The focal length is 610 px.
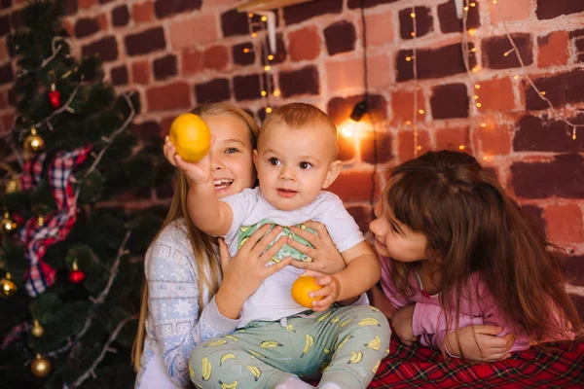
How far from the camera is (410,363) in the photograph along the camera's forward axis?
1503 millimetres

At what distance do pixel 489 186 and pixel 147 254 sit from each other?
0.90 meters

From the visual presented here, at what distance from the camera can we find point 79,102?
7.23 ft

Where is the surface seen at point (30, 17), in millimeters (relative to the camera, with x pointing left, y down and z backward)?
(943, -641, -2195)

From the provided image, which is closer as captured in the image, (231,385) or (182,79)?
(231,385)

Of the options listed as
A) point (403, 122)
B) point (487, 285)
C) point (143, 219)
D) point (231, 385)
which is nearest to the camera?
point (231, 385)

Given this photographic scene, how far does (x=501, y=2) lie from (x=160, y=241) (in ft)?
3.88

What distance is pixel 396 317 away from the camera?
170 cm

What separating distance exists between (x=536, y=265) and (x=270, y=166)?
0.69m

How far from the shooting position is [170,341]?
58.5 inches

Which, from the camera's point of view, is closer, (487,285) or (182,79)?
(487,285)

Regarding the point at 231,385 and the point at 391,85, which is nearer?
the point at 231,385

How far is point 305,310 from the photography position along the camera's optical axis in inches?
58.7

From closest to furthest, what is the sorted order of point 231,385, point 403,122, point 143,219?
point 231,385 < point 403,122 < point 143,219

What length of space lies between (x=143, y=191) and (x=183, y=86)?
0.54 metres

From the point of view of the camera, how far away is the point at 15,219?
2264 millimetres

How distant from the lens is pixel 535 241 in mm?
1488

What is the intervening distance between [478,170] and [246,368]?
72cm

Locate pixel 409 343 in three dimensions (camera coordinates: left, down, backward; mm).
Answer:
(-317, 404, -1646)

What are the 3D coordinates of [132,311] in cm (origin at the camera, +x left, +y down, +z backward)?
(68, 50, -260)

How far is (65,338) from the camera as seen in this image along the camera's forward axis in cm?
223

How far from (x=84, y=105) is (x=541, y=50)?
5.11 ft

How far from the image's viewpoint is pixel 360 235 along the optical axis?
5.16ft
